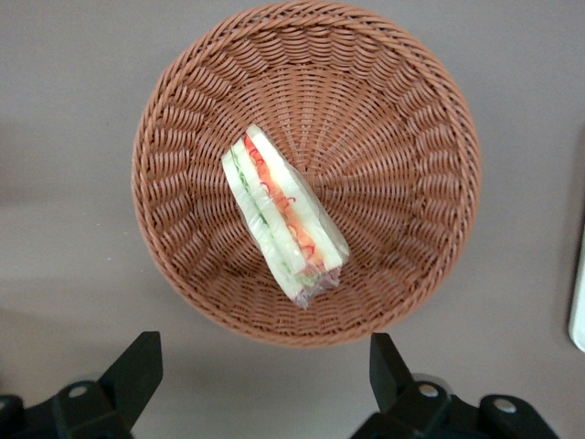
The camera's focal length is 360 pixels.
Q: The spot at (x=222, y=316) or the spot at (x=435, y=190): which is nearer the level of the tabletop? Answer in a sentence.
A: The spot at (x=435, y=190) is lower.
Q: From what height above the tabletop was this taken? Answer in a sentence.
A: The camera is at 34.6cm.
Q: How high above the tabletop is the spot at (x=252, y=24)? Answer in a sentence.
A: Its height is 5.2cm.
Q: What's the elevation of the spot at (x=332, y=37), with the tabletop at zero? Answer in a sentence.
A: It's 3.8cm up.
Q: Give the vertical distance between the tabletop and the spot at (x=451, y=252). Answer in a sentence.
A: It's 5.5cm up.
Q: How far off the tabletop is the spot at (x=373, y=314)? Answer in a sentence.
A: It's 4.5cm up.
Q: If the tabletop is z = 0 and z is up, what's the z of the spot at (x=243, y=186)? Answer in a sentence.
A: Its height is 5.9cm.
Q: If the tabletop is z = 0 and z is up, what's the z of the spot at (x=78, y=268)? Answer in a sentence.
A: It's 0.0cm up.
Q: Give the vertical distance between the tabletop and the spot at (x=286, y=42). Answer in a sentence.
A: It's 3.2cm up.
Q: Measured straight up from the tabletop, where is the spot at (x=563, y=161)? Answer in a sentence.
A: It's 0.0cm up.
